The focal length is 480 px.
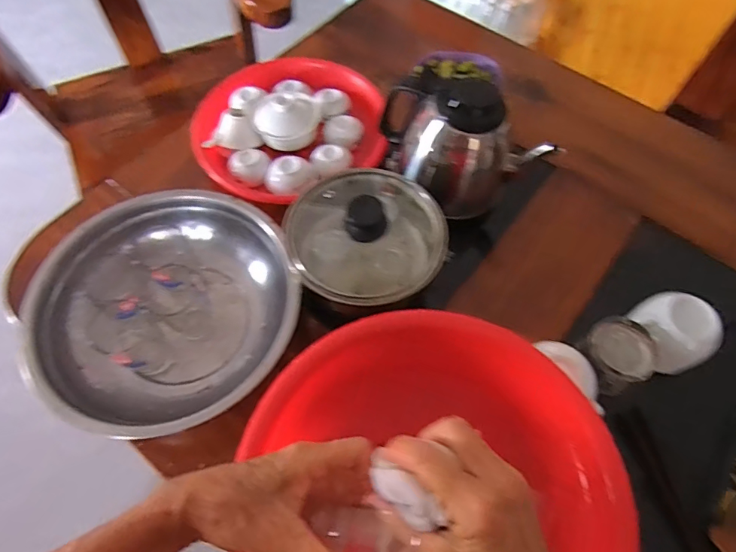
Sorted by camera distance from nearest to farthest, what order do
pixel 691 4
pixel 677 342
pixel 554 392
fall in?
pixel 554 392 → pixel 677 342 → pixel 691 4

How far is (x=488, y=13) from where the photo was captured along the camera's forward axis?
1.433 m

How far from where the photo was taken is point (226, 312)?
0.537 meters

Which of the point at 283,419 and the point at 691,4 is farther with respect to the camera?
the point at 691,4

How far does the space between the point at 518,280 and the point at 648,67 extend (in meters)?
1.250

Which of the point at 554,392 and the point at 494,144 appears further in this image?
the point at 494,144

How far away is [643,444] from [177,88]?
1.304 m

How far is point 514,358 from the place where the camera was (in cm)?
44.3

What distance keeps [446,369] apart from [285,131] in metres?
0.371

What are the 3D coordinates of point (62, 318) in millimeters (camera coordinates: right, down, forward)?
(-307, 43, 479)

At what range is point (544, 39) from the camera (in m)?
1.580

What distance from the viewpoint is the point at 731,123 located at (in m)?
1.182

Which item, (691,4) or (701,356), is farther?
(691,4)

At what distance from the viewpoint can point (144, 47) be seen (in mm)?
1208

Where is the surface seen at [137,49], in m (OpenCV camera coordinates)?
(-0.580, -0.570, 1.196)

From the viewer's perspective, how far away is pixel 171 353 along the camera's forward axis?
20.29 inches

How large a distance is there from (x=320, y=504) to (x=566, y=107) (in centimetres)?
60.4

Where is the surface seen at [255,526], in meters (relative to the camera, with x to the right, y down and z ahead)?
(-0.065, 0.146, 0.276)

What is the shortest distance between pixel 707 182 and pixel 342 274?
0.474 m

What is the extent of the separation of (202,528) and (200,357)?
26.5 cm

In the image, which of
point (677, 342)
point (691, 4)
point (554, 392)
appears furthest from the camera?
point (691, 4)

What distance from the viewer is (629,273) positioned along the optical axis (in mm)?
622

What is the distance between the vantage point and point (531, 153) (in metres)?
0.517
